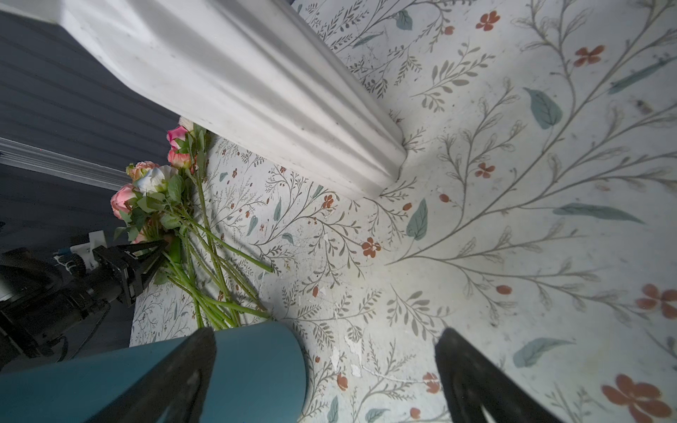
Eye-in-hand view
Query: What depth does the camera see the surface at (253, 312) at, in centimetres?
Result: 30.9
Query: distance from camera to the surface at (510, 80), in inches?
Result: 7.1
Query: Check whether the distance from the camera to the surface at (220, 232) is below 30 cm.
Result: No
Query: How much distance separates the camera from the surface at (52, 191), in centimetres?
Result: 66.1
